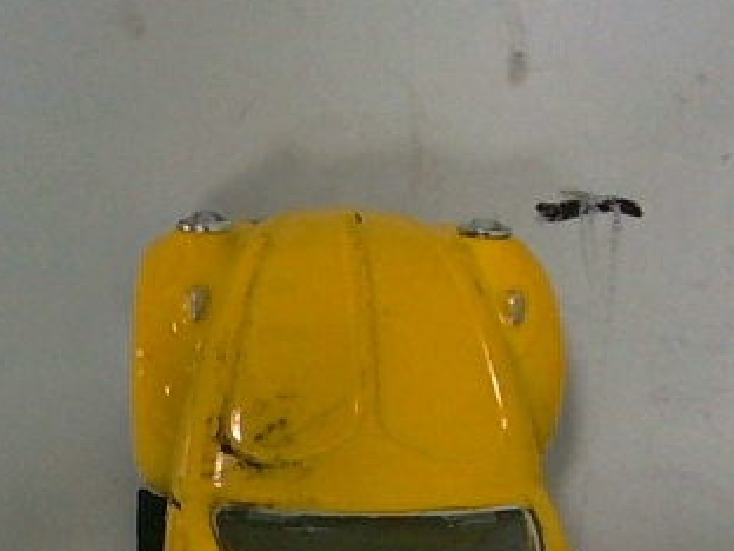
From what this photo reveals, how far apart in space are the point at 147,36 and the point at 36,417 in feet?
0.18

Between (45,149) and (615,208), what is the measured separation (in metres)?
0.08

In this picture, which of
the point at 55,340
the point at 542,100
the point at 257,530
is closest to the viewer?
the point at 257,530

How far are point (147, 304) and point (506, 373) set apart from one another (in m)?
0.04

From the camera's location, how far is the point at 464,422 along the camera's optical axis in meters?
0.09

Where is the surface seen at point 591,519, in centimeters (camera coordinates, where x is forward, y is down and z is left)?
(12.4, 3.2, -2.9)

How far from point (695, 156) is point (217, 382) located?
85mm

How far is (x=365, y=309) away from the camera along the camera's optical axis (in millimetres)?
92

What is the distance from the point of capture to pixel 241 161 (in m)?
0.13

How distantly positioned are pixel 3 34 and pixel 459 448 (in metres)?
0.08

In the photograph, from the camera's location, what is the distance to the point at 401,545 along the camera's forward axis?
0.08 metres

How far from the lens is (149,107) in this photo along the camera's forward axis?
0.13m

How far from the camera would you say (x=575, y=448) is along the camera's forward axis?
0.414 feet

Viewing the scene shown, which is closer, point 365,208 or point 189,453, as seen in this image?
point 189,453

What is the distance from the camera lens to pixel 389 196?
0.13 m

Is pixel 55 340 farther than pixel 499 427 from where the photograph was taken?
Yes

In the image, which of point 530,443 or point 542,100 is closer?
point 530,443

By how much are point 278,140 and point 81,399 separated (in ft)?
0.14

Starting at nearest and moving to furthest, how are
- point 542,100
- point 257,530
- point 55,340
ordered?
1. point 257,530
2. point 55,340
3. point 542,100

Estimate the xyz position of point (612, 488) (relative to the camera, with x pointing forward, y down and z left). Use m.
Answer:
(0.126, 0.028, -0.032)

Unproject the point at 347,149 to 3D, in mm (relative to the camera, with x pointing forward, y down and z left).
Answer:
(131, -17, 3)

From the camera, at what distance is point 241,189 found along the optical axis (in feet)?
0.41

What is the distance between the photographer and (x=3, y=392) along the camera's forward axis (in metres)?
0.11
